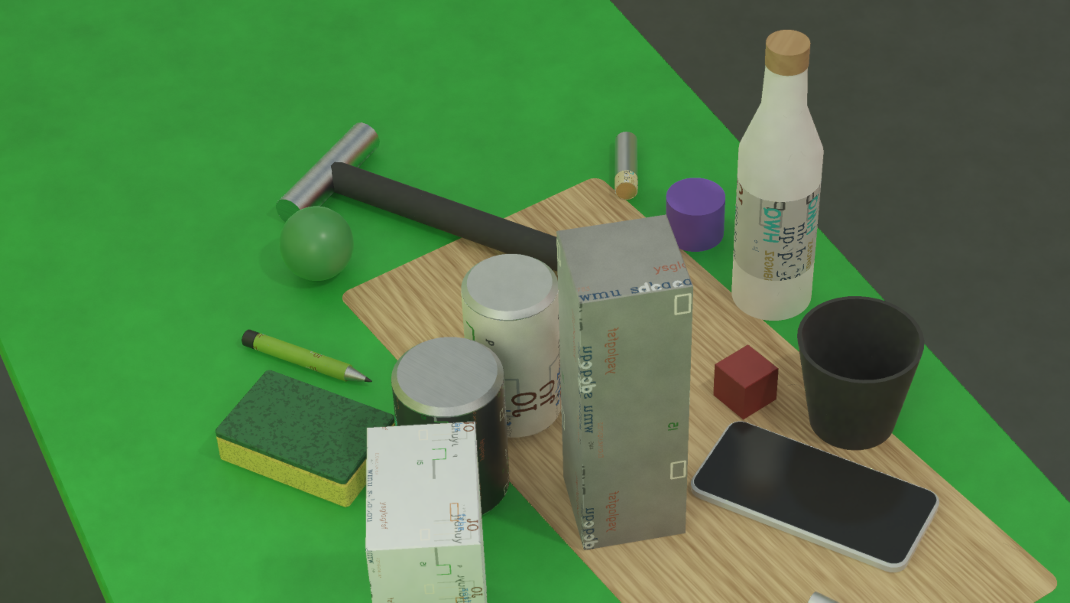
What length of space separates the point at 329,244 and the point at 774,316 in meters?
0.337

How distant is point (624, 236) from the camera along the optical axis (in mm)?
1275

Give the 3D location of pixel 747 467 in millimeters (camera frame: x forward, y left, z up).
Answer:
(1426, -146, -114)

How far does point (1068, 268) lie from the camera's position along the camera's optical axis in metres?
2.580

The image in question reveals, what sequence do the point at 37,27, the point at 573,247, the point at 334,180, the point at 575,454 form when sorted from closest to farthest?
1. the point at 573,247
2. the point at 575,454
3. the point at 334,180
4. the point at 37,27

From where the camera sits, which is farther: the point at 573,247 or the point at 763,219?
the point at 763,219

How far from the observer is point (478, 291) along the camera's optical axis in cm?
139.6

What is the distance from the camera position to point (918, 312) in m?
2.528

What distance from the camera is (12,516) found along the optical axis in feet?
7.628

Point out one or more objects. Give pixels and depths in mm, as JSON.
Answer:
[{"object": "cylinder", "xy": [696, 213], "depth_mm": 1581}, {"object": "phone", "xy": [816, 496], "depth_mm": 1404}]

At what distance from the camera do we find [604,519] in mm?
1368

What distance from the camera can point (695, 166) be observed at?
168.2cm

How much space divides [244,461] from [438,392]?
0.178 m

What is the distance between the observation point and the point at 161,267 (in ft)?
5.279

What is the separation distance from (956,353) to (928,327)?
5.2cm

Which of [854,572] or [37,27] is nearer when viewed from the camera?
[854,572]

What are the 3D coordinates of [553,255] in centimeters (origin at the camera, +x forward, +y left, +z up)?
(157.4, -1.4, 3.5)

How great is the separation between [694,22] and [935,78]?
0.357m
